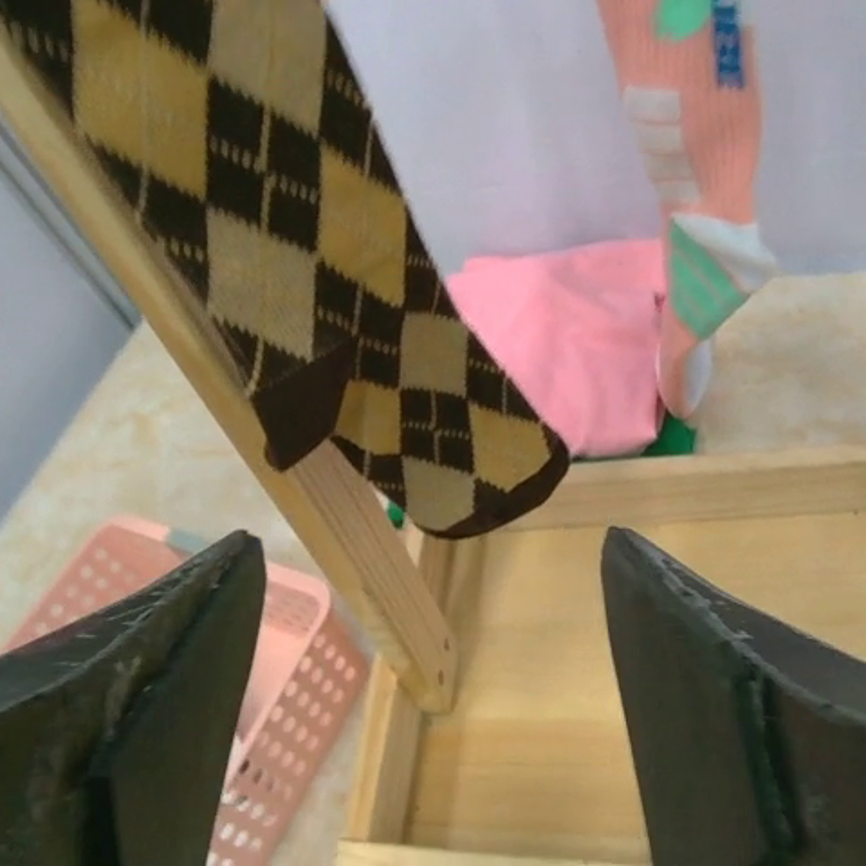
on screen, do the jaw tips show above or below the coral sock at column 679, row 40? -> below
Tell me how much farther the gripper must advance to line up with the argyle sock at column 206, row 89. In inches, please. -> 4.8 inches
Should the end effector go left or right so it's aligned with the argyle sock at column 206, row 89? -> left
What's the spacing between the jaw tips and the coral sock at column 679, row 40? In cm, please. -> 25.7 centimeters
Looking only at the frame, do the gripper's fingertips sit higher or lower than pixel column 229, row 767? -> higher
